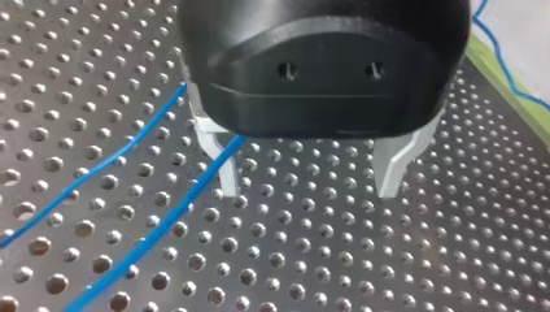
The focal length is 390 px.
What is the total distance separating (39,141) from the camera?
0.212 m

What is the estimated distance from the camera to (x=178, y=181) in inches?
8.90

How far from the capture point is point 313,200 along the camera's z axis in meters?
0.253

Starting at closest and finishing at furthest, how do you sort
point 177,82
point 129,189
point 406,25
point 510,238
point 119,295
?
point 406,25 → point 119,295 → point 129,189 → point 177,82 → point 510,238

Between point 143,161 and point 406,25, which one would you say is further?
point 143,161

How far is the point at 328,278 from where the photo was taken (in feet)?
0.746

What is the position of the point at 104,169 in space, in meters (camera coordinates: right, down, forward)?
(-0.095, 0.001, 0.214)

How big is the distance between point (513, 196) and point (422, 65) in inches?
11.94

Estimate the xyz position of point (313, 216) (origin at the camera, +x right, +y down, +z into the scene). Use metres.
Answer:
(0.021, 0.030, 0.246)

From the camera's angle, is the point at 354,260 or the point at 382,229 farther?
the point at 382,229

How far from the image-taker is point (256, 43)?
73 millimetres

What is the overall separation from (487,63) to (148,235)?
39.8 cm

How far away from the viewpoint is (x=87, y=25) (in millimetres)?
262

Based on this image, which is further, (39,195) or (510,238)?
(510,238)

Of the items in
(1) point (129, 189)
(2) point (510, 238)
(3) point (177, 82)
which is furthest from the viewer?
(2) point (510, 238)

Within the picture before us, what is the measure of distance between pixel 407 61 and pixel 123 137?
0.628ft

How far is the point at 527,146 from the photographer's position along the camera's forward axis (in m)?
0.376

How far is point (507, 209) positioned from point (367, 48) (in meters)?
0.301

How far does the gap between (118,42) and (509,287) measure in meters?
0.314

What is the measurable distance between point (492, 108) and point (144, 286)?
14.05 inches

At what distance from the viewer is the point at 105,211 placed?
20.3 cm

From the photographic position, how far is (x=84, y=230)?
0.196 meters

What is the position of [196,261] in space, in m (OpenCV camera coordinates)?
(-0.043, 0.049, 0.207)
